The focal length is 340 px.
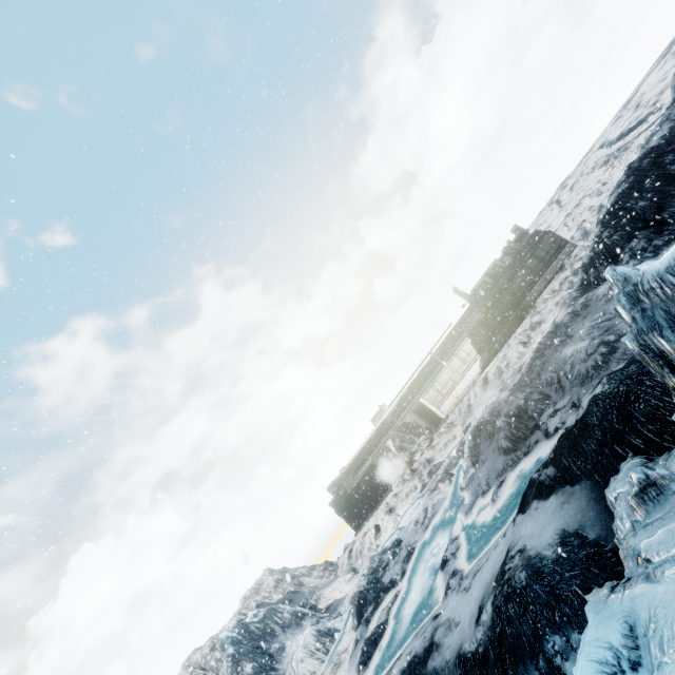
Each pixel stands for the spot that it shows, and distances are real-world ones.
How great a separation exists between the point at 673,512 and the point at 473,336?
87.5 ft

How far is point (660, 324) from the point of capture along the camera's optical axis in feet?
13.6

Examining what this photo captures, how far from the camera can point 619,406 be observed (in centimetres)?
750

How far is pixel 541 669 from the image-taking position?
568cm

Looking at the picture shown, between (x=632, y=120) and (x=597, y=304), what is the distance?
41.8 metres

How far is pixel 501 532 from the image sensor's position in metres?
10.6

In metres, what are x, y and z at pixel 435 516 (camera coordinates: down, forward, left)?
(9.32, 17.59, -5.09)

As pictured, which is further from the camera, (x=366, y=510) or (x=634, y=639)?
(x=366, y=510)

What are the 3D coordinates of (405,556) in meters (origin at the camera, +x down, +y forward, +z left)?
(10.85, 16.73, -3.37)

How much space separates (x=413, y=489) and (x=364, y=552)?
6.10m

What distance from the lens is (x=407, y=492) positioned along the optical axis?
2620 centimetres

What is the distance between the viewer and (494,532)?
1148 cm

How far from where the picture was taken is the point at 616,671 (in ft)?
13.5

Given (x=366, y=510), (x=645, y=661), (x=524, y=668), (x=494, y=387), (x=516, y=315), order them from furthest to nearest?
(x=366, y=510), (x=516, y=315), (x=494, y=387), (x=524, y=668), (x=645, y=661)

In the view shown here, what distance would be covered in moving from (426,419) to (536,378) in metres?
17.8

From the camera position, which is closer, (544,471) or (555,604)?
(555,604)

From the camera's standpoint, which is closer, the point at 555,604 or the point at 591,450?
the point at 555,604

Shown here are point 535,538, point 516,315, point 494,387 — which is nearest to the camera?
point 535,538

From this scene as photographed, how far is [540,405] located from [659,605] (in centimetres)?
996

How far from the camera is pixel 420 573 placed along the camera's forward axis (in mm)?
15102

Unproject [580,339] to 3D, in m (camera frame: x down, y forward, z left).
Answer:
(0.06, 13.55, -9.76)

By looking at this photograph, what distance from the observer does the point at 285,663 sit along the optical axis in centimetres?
2002

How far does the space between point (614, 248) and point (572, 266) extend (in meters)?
9.85
